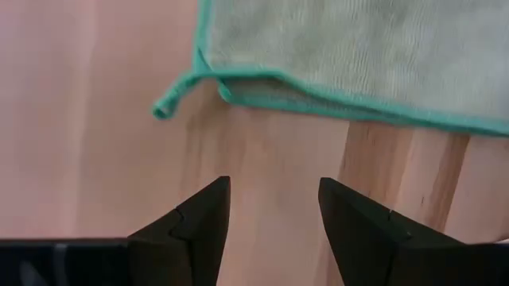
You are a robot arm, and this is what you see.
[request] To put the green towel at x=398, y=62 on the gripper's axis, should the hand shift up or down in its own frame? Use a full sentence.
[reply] To aim directly at the green towel at x=398, y=62, the end effector must shift, in its own frame, up.
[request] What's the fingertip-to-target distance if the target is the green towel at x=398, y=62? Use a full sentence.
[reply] The straight-line distance between the gripper tips and the green towel is 9.9 cm.
